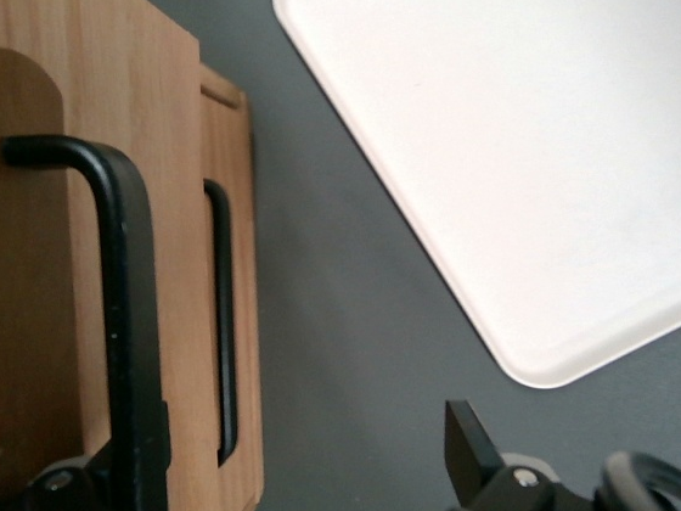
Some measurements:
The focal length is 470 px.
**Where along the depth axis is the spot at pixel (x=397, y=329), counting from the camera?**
around 377mm

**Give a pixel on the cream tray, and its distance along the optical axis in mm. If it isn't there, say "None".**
(x=521, y=139), 345mm

